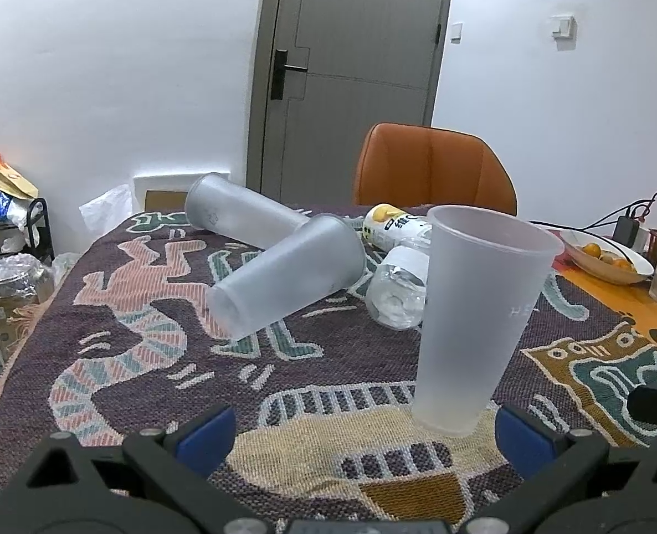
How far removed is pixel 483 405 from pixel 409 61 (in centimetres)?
195.2

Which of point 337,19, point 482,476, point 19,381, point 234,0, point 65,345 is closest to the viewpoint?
point 482,476

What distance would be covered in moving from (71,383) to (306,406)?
200mm

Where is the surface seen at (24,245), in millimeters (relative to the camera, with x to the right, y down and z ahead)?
(-1381, -140, 1494)

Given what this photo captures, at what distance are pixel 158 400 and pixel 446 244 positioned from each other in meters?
0.234

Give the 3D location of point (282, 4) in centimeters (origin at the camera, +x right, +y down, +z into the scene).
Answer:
(-23.6, -119.3, 159.4)

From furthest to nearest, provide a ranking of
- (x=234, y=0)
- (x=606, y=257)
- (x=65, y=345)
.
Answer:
(x=234, y=0) > (x=606, y=257) > (x=65, y=345)

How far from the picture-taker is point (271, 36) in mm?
1650

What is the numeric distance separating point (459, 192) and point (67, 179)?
171.5 centimetres

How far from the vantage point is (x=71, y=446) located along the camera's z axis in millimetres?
77

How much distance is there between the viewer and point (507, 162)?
1.448 m

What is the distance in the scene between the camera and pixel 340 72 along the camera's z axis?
5.904 feet

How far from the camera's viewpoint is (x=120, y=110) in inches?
63.52

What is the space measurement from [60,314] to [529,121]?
1.489m

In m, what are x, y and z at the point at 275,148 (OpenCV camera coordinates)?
(-0.256, -0.560, 1.883)

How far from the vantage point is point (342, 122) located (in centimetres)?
190.4

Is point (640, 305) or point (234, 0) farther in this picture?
point (234, 0)

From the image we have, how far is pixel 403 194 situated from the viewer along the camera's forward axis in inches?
40.57

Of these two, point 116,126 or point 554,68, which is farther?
point 116,126

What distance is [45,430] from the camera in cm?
23.7

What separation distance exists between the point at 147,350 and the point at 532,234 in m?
0.325

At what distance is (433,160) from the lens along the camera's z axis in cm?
108.5
